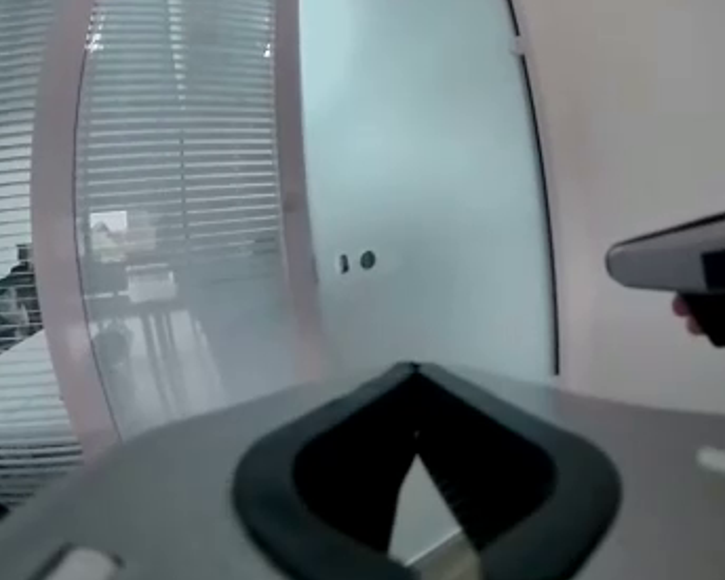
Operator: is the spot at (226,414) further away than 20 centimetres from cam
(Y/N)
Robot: Y
